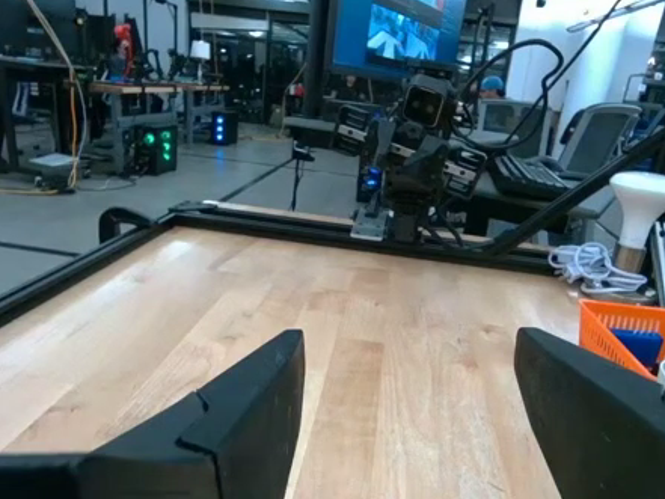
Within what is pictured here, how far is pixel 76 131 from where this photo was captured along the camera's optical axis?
13.757ft

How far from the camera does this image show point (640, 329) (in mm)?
490

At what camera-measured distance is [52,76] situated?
3.812 meters

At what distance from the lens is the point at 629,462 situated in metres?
0.065

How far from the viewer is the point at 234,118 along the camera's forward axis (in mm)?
5531

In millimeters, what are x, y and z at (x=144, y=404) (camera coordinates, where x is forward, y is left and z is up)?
(374, 142, -118)

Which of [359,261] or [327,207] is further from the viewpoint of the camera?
[327,207]

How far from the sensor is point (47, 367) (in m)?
0.409

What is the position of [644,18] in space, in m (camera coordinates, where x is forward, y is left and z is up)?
(3.734, -2.481, 1.834)

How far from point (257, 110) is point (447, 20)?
4260mm

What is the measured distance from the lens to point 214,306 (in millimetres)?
538

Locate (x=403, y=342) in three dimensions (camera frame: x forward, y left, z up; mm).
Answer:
(494, -73, -96)

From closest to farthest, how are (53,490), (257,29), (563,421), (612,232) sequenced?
(53,490)
(563,421)
(612,232)
(257,29)

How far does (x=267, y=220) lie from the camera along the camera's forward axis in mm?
828

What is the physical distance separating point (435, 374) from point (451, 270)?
298 mm

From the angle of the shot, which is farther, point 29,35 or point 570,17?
point 570,17

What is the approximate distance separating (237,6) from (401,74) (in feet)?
15.116

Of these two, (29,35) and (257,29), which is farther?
(257,29)

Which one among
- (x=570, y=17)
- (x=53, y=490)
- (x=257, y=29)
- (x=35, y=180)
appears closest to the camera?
(x=53, y=490)

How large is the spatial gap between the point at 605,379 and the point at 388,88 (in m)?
1.266

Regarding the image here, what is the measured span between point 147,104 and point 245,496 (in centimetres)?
542.0

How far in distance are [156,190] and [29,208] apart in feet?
3.157

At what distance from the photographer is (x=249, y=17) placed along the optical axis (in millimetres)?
5263
